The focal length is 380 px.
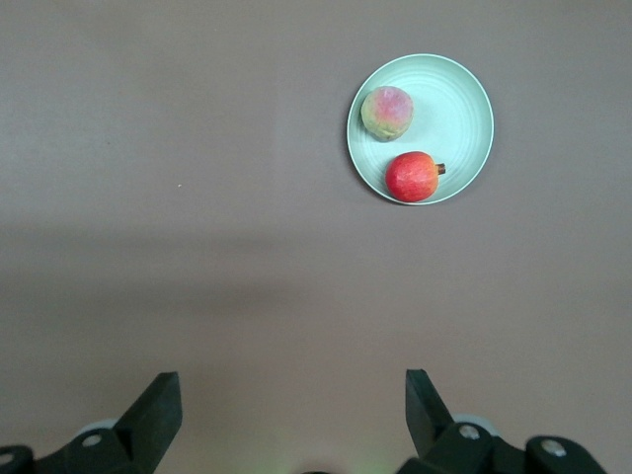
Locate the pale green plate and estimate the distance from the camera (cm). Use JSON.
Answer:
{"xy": [464, 99], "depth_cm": 58.4}

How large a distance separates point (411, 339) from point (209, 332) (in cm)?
34.3

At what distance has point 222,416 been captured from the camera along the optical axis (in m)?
0.672

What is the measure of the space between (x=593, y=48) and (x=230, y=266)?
66.1 cm

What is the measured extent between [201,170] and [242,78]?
0.513 feet

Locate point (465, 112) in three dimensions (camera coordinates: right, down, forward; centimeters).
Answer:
(22.8, -19.6, 58.8)

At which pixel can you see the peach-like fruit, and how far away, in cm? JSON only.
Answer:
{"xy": [388, 111], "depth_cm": 53.3}

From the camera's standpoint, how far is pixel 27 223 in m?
0.624

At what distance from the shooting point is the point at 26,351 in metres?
0.658

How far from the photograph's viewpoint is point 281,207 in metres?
0.620

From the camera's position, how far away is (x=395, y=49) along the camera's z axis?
58.3 centimetres

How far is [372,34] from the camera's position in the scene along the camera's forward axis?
580 mm

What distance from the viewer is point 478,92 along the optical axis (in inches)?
22.60

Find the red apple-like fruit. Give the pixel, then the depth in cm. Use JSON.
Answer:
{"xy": [412, 178], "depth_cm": 54.8}

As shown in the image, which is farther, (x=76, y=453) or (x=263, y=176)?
(x=263, y=176)

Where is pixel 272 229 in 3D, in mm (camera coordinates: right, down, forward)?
(-75, -15, 625)

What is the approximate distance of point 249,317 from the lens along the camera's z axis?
646mm

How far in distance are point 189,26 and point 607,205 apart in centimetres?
72.2

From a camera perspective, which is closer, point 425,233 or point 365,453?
point 425,233

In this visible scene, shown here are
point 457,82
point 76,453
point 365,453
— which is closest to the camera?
point 76,453
